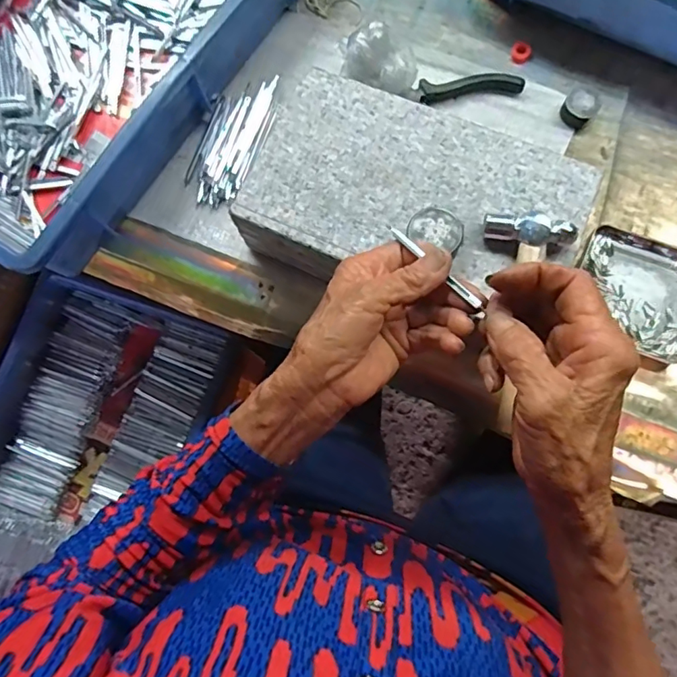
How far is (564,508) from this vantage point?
0.811 feet

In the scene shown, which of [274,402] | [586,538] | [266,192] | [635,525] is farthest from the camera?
[635,525]

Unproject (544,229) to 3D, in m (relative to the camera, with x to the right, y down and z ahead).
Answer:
(0.140, -0.074, 0.351)

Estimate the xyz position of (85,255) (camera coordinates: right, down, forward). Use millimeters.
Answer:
(-226, -74, 463)

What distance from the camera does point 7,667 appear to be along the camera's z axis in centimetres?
22.9

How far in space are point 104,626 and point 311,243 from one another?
0.884 feet

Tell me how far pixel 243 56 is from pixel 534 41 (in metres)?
0.284

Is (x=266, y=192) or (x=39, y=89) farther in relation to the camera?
(x=39, y=89)

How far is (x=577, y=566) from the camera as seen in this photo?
0.261 m

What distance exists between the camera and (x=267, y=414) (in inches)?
11.32

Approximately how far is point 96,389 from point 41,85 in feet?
1.258

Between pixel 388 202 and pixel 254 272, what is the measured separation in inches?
5.69

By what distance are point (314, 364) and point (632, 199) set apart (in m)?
0.352

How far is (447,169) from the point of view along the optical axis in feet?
1.279

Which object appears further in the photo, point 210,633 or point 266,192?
point 266,192

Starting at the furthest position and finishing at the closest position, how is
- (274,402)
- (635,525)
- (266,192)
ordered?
1. (635,525)
2. (266,192)
3. (274,402)

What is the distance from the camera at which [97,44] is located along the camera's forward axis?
0.517 metres

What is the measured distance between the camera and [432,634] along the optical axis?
29.2cm

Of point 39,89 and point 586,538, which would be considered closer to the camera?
point 586,538

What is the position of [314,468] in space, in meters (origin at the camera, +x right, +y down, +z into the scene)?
(-0.023, 0.125, 0.498)

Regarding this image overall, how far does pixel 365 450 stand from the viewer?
0.517 metres

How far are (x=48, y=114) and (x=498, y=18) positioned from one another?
0.452 m

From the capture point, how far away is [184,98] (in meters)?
0.452
